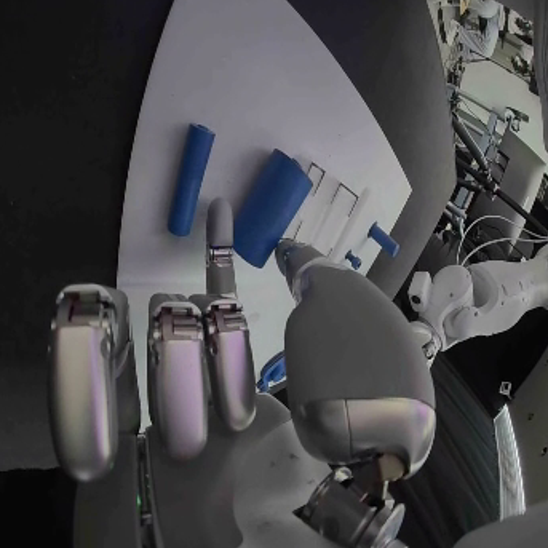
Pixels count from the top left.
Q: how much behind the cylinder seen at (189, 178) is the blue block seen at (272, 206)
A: 1.2 inches
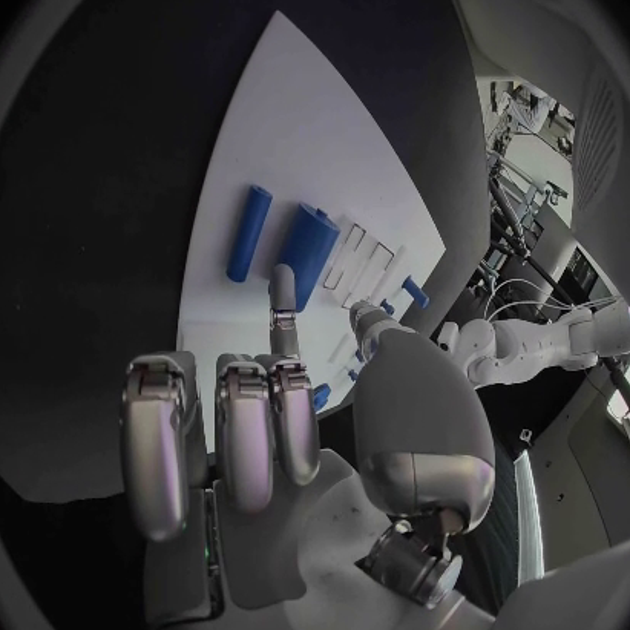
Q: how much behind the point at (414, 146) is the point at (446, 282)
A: 11.9 inches
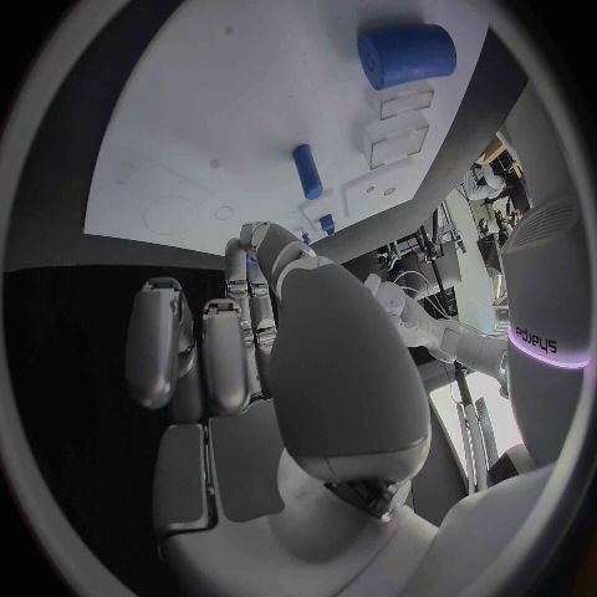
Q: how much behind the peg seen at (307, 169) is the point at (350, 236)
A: 12.9 inches
